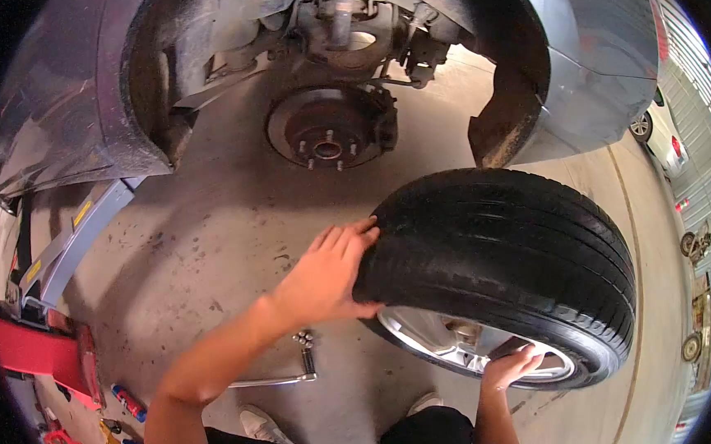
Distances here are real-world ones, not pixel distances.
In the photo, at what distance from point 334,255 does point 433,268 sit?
0.137 meters

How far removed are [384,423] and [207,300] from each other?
67.7 centimetres

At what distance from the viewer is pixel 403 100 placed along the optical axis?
120.7 cm

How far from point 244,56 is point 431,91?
1.113 m

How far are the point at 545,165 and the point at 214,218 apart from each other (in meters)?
1.656

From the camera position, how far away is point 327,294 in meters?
0.314

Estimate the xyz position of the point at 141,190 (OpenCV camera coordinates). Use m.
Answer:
(-0.927, -0.138, 0.799)

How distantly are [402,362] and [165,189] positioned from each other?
42.57 inches

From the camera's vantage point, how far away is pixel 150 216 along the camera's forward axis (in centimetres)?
76.3

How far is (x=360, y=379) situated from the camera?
64.6 cm

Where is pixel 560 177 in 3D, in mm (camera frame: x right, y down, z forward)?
(1274, -285, 1180)

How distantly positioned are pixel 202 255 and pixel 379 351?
0.655m

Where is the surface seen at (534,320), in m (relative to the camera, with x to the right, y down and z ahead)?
(0.176, 0.097, 0.191)

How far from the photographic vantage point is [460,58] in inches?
62.95

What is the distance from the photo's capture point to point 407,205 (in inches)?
13.31

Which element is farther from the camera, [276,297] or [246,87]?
[246,87]

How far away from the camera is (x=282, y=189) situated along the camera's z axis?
901 millimetres

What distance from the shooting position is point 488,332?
1.042 ft

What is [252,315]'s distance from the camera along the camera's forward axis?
0.960ft
